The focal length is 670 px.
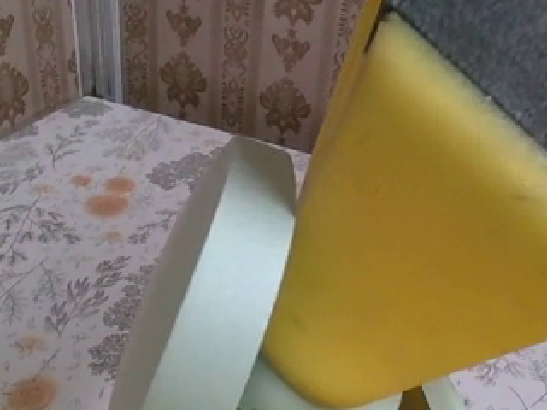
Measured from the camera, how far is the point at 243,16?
2.655 ft

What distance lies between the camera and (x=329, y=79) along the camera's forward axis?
799 mm

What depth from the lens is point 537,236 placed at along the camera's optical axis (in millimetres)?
56

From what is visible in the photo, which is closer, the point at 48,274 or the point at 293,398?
the point at 293,398

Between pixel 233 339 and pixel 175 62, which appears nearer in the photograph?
pixel 233 339

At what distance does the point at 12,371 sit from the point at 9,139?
0.365 m

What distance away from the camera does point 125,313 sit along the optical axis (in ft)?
1.666

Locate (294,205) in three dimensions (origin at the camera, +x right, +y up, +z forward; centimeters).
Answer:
(0.2, 0.0, 6.9)

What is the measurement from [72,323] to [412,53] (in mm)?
477

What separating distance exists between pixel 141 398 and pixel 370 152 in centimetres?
3.1

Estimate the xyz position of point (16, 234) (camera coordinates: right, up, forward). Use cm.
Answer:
(-22.0, -2.7, 58.6)

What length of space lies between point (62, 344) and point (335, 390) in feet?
1.432

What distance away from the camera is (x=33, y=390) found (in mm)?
434

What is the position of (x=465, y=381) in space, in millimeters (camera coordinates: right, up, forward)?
(140, -129, 468)

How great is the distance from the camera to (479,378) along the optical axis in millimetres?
473

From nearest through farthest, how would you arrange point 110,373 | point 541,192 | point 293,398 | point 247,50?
point 541,192 < point 293,398 < point 110,373 < point 247,50

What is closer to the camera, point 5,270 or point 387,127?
point 387,127

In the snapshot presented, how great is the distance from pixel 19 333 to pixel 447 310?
46.7cm

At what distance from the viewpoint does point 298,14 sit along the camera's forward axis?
78.1 cm

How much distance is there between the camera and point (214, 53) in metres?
0.848

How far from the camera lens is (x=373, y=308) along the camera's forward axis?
67 mm

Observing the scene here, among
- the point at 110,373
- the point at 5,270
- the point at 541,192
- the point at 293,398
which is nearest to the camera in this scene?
the point at 541,192

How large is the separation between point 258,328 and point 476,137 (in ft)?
0.082
